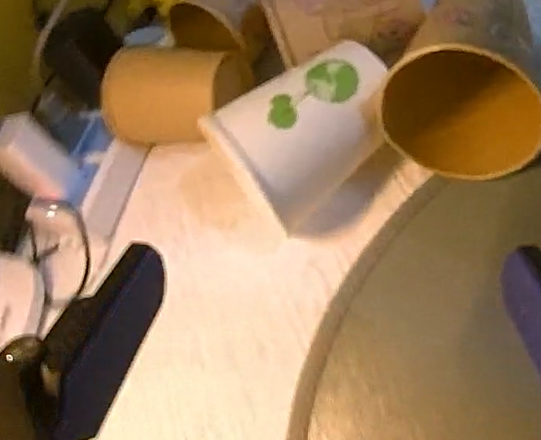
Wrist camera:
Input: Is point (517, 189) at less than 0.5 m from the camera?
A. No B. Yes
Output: B. Yes
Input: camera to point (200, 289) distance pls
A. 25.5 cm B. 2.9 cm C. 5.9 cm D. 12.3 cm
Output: A. 25.5 cm
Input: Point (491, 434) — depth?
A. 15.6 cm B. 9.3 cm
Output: A. 15.6 cm
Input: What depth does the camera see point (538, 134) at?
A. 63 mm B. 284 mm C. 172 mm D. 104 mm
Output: C. 172 mm
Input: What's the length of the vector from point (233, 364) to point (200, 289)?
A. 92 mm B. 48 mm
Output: B. 48 mm
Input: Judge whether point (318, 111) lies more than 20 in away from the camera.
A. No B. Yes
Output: A. No
